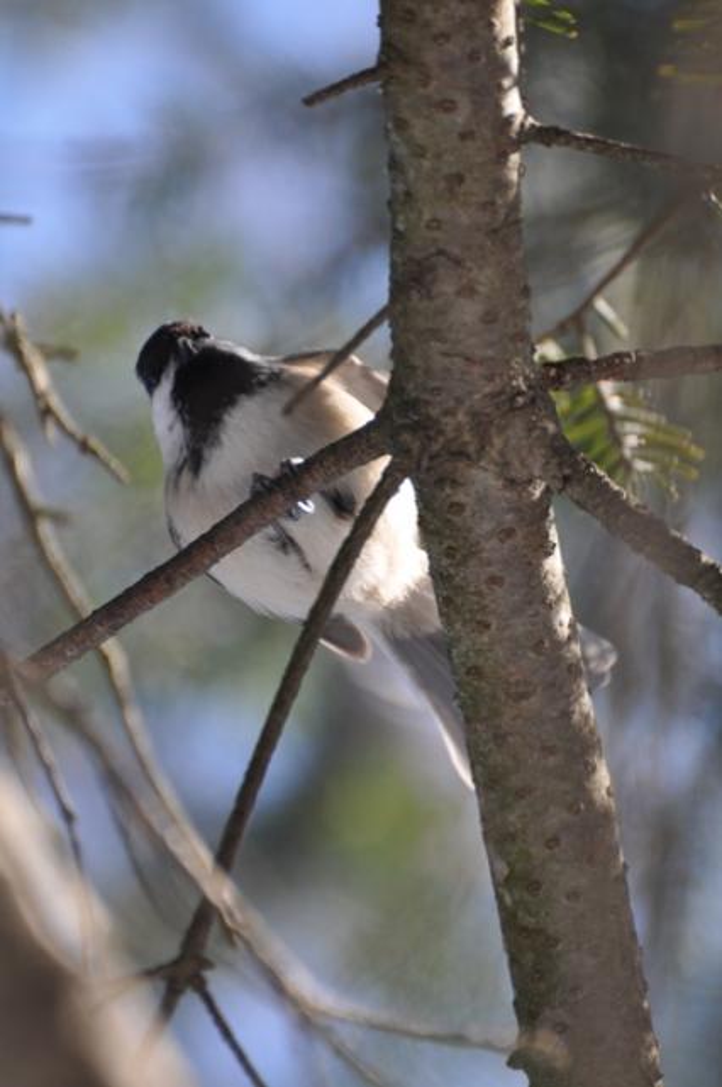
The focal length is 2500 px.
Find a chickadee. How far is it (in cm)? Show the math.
Position in the image: (305, 541)
Opposite edges: (153, 334), (468, 782)
Size in pixels = √((468 − 153)² + (782 − 334)²) = 548 px
Actual size ≈ 13.7 cm
Depth = focal length × actual size / size in pixels = 2500 × 13.7 / 548 = 62.5 cm
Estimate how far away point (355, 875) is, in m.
0.719
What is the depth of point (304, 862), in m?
0.741
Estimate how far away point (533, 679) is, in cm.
46.4
